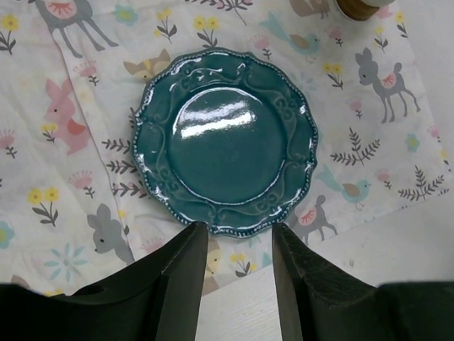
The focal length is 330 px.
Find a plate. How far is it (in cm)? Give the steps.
Pixel: (224, 145)
Edges: (217, 234), (233, 51)
Apparent span = √((233 - 217)² + (234 - 51)²) = 184 px
Actual span ≈ 19.8 cm
Depth = focal length · actual span / apparent span = 330 · 19.8 / 184 = 35.5 cm
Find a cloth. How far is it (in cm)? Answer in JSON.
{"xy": [68, 56], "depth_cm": 32.9}
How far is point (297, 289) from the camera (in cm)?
7.7
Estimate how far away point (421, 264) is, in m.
0.445
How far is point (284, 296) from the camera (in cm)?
10.3
